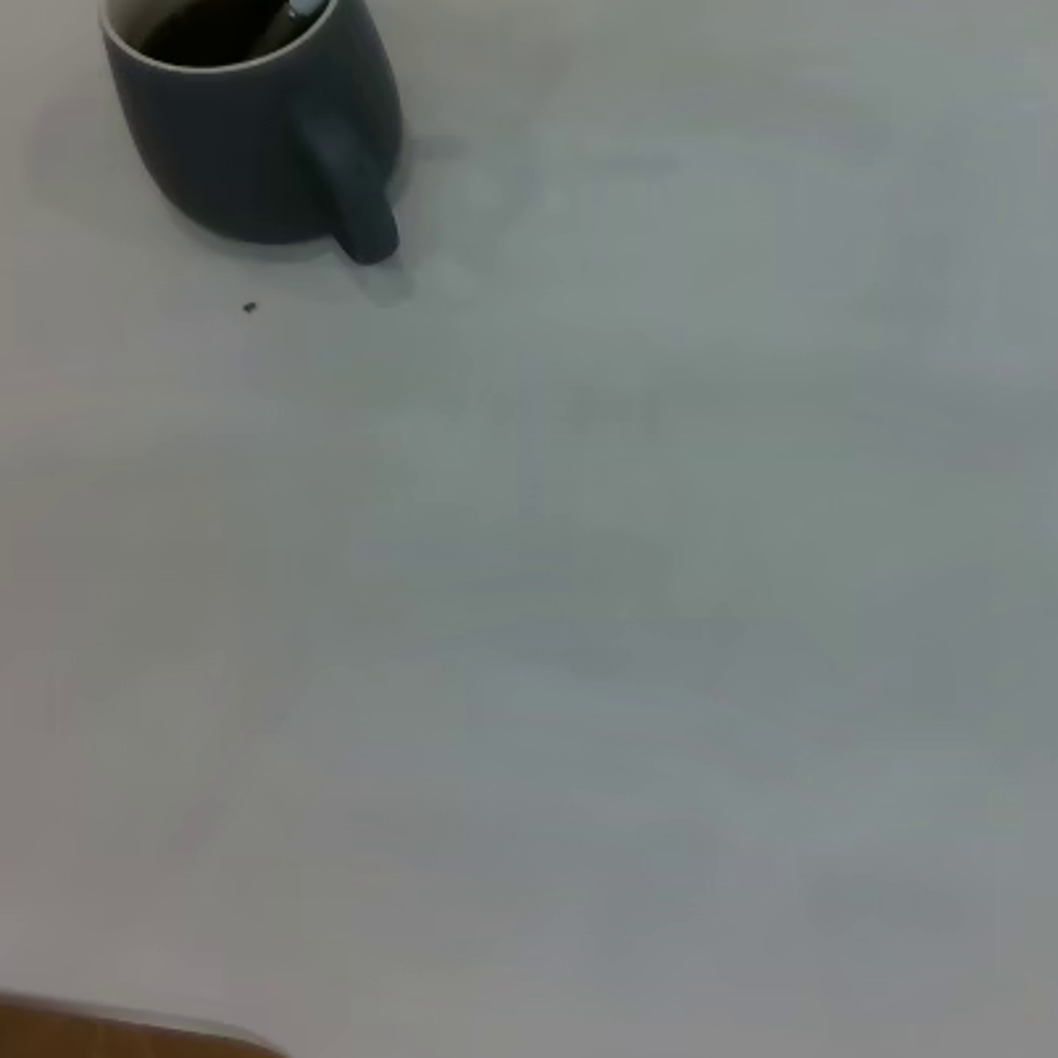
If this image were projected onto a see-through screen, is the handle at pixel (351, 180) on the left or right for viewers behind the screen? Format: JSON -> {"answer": "right"}
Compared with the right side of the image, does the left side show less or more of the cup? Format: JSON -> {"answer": "more"}
